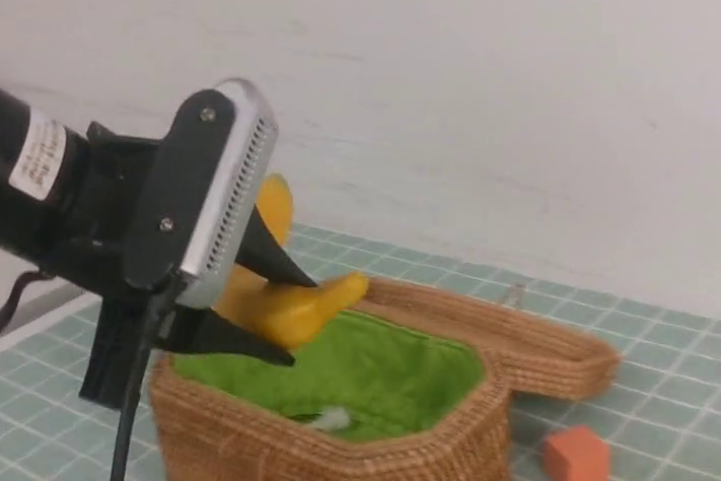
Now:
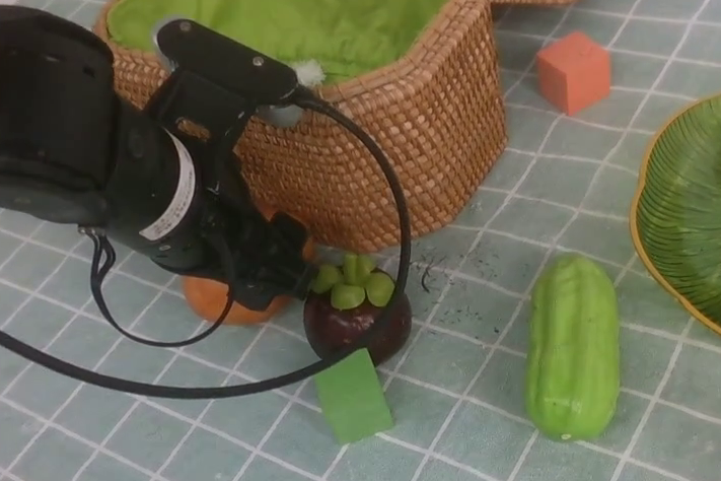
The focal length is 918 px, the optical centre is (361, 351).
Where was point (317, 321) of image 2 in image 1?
out of view
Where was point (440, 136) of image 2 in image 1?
out of view
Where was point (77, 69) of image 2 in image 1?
moved
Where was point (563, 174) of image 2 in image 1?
out of view
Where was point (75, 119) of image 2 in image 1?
moved
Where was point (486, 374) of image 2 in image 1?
out of view
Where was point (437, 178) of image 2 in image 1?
out of view
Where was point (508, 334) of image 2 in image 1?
out of view
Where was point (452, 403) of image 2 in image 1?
out of view
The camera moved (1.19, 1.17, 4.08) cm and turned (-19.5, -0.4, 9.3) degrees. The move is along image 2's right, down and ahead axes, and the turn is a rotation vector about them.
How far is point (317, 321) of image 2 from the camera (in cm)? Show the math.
In image 1: out of view, so can't triangulate
Depth ~ 53.9 cm
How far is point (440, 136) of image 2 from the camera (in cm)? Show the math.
In image 1: out of view, so can't triangulate
Depth ~ 56.9 cm
